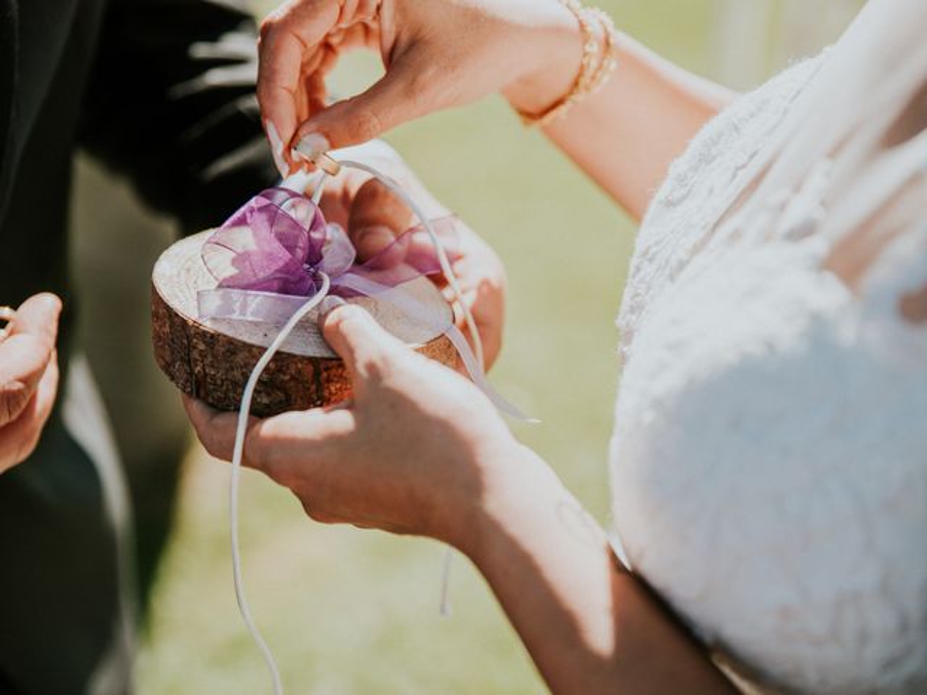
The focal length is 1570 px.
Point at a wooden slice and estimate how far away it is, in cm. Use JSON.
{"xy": [244, 342], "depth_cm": 61.3}
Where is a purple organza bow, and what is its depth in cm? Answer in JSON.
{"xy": [310, 249], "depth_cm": 66.3}
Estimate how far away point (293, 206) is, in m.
0.66
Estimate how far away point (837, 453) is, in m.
0.51
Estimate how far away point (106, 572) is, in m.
0.92
